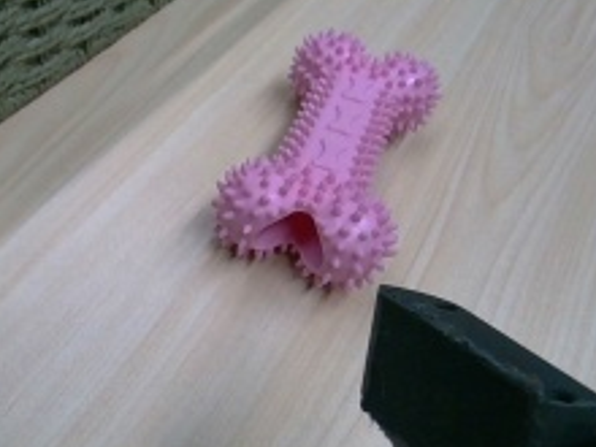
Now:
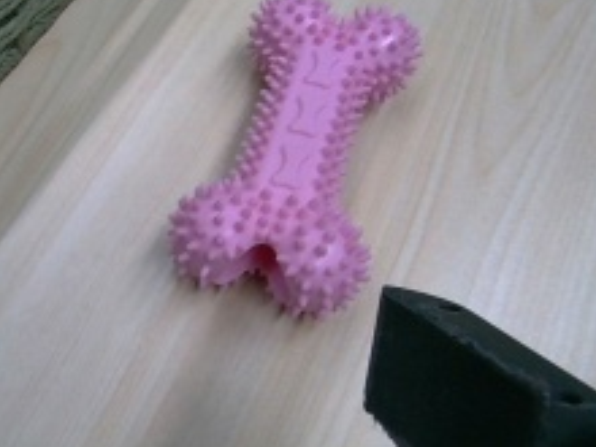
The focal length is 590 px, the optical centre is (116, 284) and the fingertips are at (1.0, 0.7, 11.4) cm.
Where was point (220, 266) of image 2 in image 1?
[262, 226]
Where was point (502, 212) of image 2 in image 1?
[508, 237]
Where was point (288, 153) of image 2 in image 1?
[327, 145]
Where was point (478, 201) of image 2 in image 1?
[486, 225]
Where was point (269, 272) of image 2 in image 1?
[302, 246]
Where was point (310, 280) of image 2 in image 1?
[345, 241]
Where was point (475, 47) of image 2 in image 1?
[482, 110]
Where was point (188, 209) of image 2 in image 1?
[237, 174]
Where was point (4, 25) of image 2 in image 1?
[79, 25]
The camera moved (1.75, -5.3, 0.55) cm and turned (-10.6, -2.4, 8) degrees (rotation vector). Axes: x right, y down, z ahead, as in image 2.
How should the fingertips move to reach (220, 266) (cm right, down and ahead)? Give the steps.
Same point in image 1: (262, 226)
Lens distortion: small
Without the rotation = (262, 226) rotated by (10.6, 2.4, -8) degrees = (277, 88)
Disparity in y = 88 - 266 = -178 px
Pixels from centre = 88 - 284 = -196 px
Depth = (focal length * move down - pixels from centre * move ahead) / disparity = (590 * (-5.3) - (-196) * 0.55) / (-178) = (-3127 - (-107.8)) / (-178) = -3019.2 / (-178) = 17.0 cm
Right of the camera = (x - centre x) * depth / focal length = (220 - 116) * 17.0 / 590 = 3.0 cm
Down from the camera = (y - centre y) * depth / focal length = (266 - 284) * 17.0 / 590 = -0.5 cm
From the fingertips = (right, down, depth) - fingertips = (3.0, -0.5, 17.0) - (1.0, 0.7, 11.4) = (2.0, -1.2, 5.6) cm
Between the fingers? no
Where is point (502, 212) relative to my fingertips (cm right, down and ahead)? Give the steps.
Same point in image 1: (508, 237)
Lens distortion: small
Without the rotation = (508, 237) rotated by (10.6, 2.4, -8) degrees = (543, 60)
Disparity in y = 60 - 212 = -152 px
Pixels from centre = 60 - 284 = -224 px
Depth = (focal length * move down - pixels from centre * move ahead) / disparity = (590 * (-5.3) - (-224) * 0.55) / (-152) = (-3127 - (-123.2)) / (-152) = -3003.8 / (-152) = 19.8 cm
Right of the camera ≈ 13.1 cm
Down from the camera ≈ -2.5 cm
From the fingertips = (right, down, depth) - fingertips = (13.1, -2.5, 19.8) - (1.0, 0.7, 11.4) = (12.1, -3.2, 8.4) cm
Between the fingers? no
